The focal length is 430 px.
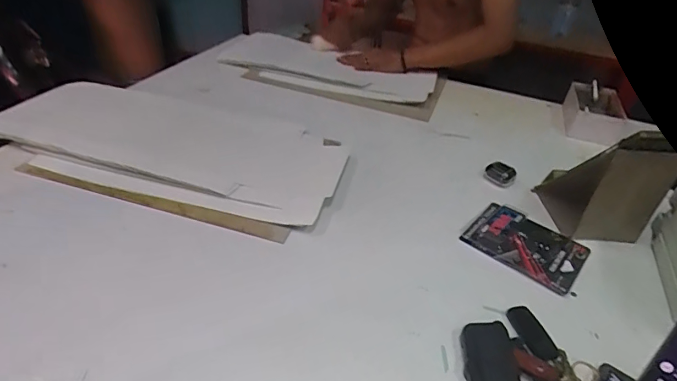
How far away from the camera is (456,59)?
43.08 inches

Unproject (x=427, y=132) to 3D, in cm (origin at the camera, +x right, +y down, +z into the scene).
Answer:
(17.7, -11.4, 85.5)

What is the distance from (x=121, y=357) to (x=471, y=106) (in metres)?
0.795

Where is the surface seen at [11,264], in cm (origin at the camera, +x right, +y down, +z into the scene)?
(-42.4, 9.5, 55.8)

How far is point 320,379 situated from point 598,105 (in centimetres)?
87.9

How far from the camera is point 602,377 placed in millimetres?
460

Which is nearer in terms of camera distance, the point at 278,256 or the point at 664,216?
the point at 278,256

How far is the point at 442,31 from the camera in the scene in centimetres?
102.4

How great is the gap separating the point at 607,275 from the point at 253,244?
0.488 meters

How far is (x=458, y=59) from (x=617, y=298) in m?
0.718

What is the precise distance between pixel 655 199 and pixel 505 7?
0.629 meters

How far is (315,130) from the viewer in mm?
819

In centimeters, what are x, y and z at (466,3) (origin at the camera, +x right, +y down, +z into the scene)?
(29.0, -42.4, 97.5)

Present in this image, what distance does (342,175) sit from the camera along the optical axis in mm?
694

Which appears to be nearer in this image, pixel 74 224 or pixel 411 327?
pixel 411 327

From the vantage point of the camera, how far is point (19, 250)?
57.9 cm

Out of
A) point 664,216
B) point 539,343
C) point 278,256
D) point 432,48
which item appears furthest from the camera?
point 432,48

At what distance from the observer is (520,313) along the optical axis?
510mm

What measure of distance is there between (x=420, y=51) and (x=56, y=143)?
2.601 ft

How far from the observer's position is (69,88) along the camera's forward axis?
3.103 ft

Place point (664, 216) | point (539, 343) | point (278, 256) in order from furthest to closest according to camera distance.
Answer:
1. point (664, 216)
2. point (278, 256)
3. point (539, 343)

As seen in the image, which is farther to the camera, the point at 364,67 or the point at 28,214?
the point at 364,67

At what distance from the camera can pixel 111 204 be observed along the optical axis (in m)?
0.649
